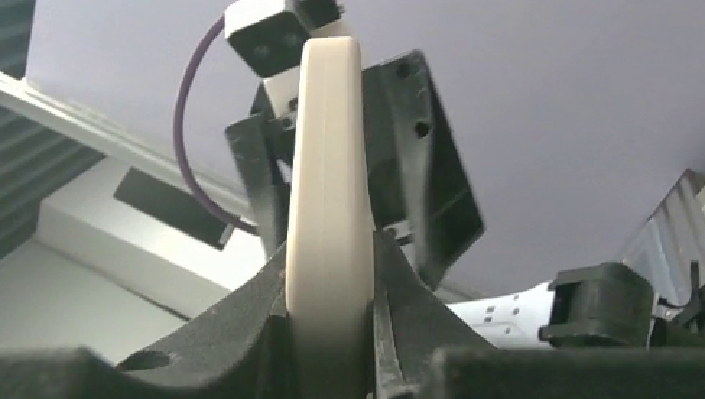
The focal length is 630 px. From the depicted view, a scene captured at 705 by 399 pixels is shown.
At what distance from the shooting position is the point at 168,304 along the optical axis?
3.66 meters

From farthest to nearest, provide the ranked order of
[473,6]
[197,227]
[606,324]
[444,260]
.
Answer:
[197,227] → [473,6] → [606,324] → [444,260]

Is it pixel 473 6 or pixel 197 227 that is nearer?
pixel 473 6

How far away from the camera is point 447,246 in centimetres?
29.1

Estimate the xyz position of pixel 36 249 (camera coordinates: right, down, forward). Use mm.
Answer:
(-1820, 283, 3669)

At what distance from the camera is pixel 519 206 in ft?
2.68

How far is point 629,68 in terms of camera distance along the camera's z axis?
0.69 metres

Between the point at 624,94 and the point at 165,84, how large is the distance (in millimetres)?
593

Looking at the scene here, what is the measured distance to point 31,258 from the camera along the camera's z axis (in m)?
3.63

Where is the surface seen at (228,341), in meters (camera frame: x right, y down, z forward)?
(-0.016, 0.018, 0.082)

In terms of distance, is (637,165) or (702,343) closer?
(702,343)

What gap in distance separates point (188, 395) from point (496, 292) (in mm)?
884

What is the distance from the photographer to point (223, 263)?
11.719ft

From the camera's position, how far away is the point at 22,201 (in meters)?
3.49

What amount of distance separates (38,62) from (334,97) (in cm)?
92.2

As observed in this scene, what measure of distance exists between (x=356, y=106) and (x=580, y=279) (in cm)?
45.0

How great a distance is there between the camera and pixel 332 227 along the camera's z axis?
0.10 m

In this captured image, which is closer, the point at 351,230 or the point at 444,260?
the point at 351,230

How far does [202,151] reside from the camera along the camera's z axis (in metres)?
0.90

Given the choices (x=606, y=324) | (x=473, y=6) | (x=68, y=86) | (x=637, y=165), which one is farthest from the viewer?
(x=68, y=86)

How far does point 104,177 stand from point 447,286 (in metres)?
3.35

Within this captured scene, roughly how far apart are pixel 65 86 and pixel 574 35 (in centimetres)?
70.2

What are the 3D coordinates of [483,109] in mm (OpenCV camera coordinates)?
(160, -111, 760)
